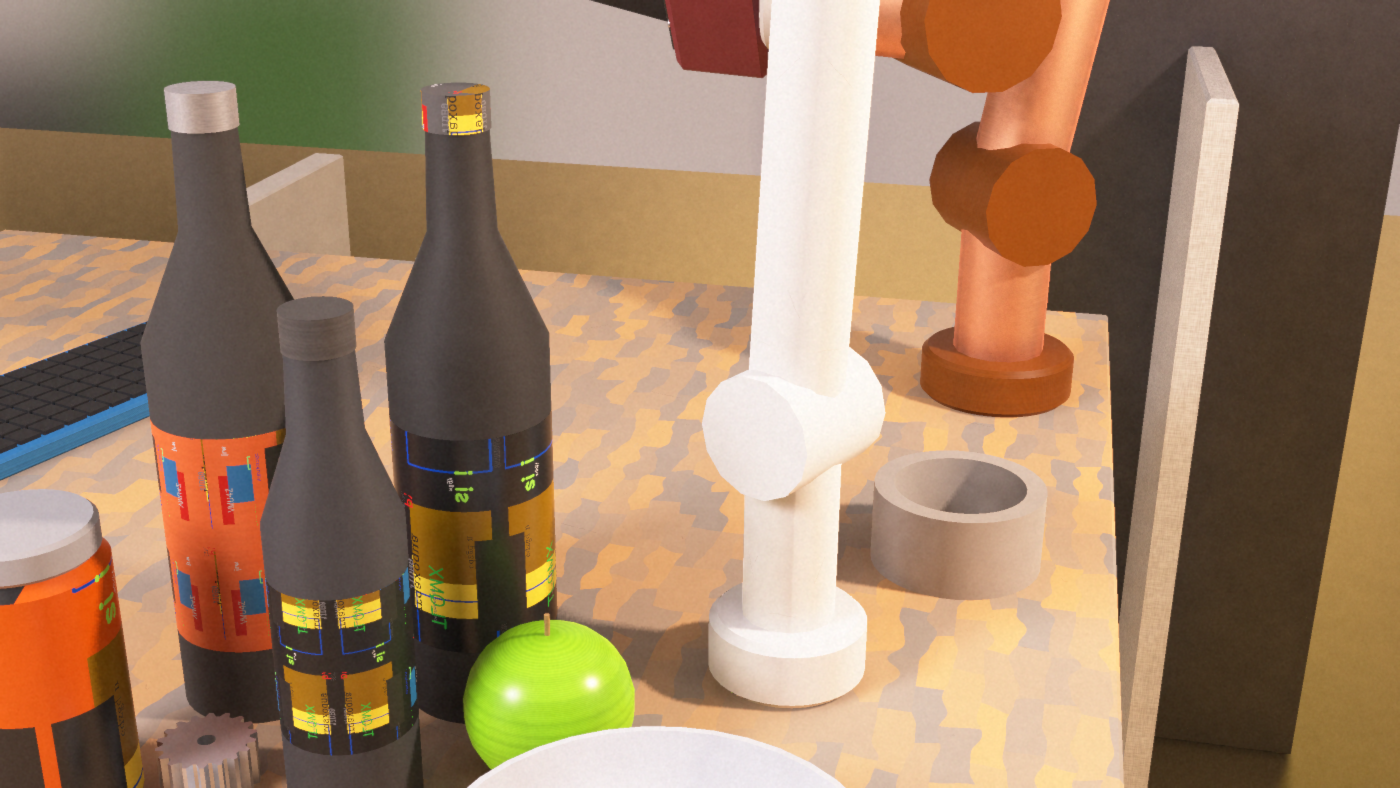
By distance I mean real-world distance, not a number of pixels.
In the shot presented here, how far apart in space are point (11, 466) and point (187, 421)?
0.383m

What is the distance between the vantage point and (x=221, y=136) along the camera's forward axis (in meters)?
0.693

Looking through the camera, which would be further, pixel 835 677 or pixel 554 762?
pixel 835 677

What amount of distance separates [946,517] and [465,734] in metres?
0.290

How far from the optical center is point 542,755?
2.144 ft

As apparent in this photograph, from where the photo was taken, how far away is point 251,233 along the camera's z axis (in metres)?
0.718

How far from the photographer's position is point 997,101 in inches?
43.13

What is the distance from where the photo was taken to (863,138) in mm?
704

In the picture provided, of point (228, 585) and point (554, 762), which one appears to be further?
point (228, 585)

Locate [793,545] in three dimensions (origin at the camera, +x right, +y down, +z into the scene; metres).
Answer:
(0.045, 0.073, 0.769)

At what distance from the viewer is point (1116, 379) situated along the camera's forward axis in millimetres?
2082

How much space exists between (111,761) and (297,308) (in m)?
0.218

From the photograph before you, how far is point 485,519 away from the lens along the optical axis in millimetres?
733

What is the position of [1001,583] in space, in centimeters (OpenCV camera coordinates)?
(16.9, 10.6, 89.1)

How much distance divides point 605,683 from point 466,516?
10.1 centimetres

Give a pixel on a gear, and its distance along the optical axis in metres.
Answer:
(209,754), 0.710 metres

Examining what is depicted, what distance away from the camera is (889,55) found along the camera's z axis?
3.068ft

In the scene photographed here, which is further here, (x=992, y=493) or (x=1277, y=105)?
(x=1277, y=105)
